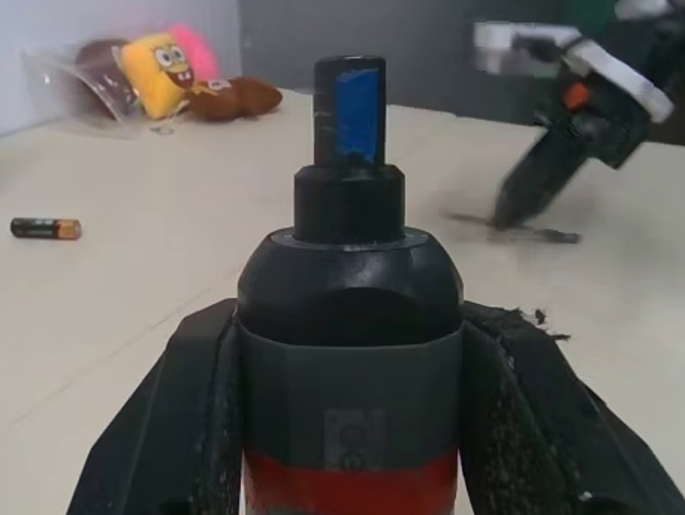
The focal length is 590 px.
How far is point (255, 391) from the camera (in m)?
0.084
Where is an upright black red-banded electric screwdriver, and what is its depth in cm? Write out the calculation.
Pixel: (349, 397)
Opposite edges: (238, 339), (461, 339)
Size in the image = 461 - 238 = 223 px
Physical size ≈ 3.1 cm
Distance = focal length * physical size / size in the image = 590 * 3.1 / 223 = 8.2 cm
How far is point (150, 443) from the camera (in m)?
0.064
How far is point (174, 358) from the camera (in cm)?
7.7
